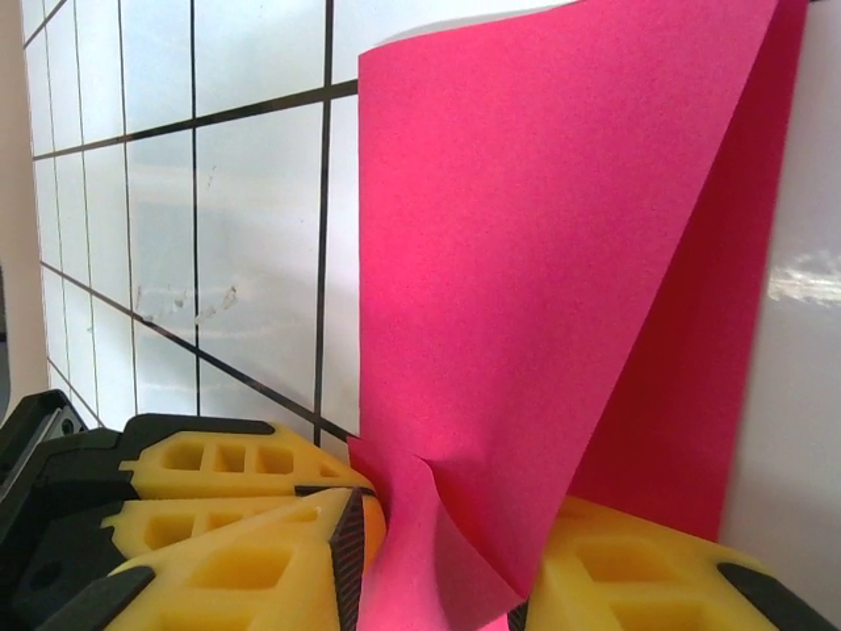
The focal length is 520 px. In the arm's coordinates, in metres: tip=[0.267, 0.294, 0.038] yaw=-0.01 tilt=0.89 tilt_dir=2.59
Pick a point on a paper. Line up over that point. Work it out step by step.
Paper: at (561, 285)
Going straight down, the gripper lands at: (491, 487)
Error right in the image: about 0.016 m
Error up in the image: about 0.040 m
Image right, in the arm's axes = (cos(yaw), sin(yaw)) = (cos(-0.01), sin(-0.01)) = (1.000, -0.010)
Image up, in the arm's axes = (-sin(yaw), cos(yaw)) = (0.010, 1.000)
Move = error right * image right + error up * image up = 0.016 * (1.000, -0.010) + 0.040 * (0.010, 1.000) = (0.016, 0.040) m
Goal = tip + move = (0.267, 0.294) + (0.016, 0.040) = (0.283, 0.334) m
Distance to move = sqrt(0.016^2 + 0.040^2) = 0.043 m
Already lined up (within 0.02 m)? 0.043 >= 0.02, so no
